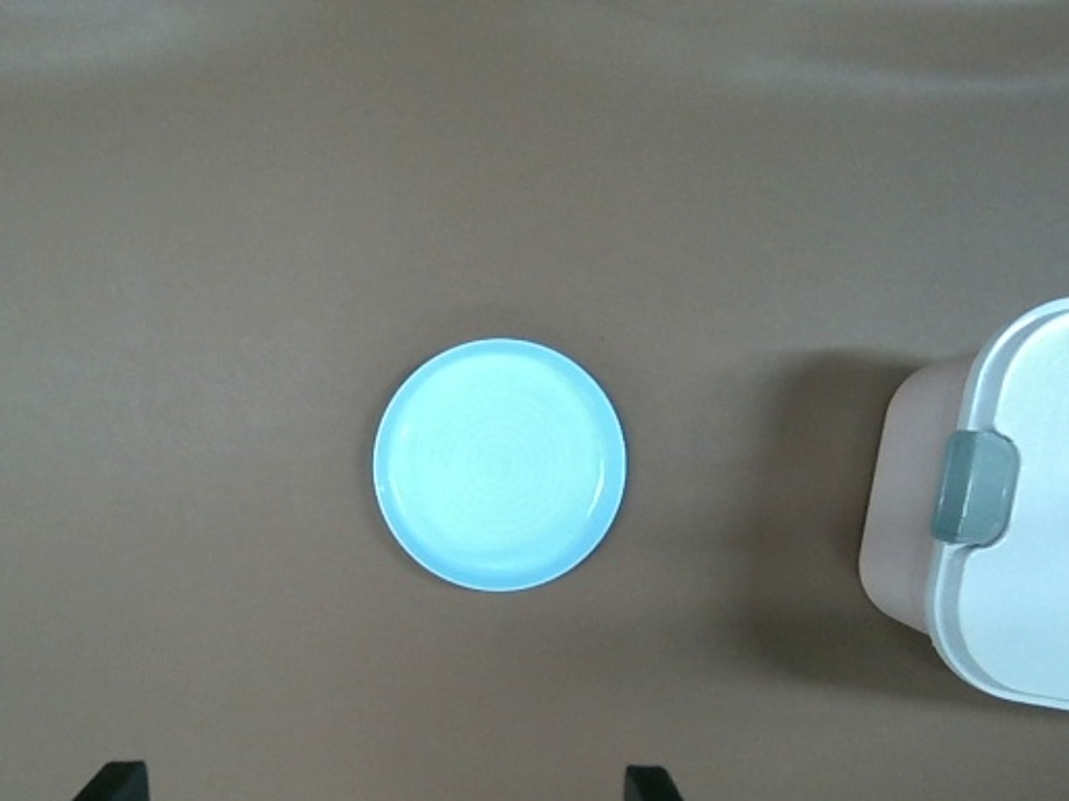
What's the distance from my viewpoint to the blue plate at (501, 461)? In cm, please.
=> 60.7 cm
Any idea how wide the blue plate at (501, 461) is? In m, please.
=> 0.186 m
